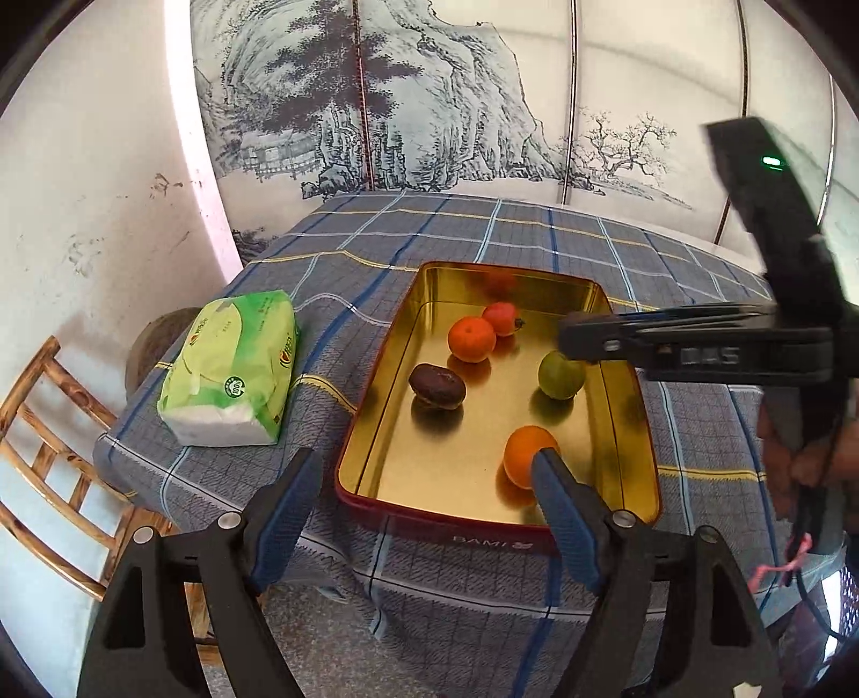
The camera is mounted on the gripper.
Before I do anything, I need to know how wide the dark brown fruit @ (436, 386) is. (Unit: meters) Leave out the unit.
0.028
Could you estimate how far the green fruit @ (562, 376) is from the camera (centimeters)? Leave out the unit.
22.8
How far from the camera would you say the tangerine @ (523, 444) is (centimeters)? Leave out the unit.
18.6
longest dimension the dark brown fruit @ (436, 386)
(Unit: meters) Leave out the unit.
0.040
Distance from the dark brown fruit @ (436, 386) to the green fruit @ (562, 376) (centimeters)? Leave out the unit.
9.3
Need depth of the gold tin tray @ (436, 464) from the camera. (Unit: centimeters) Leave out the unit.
21.3
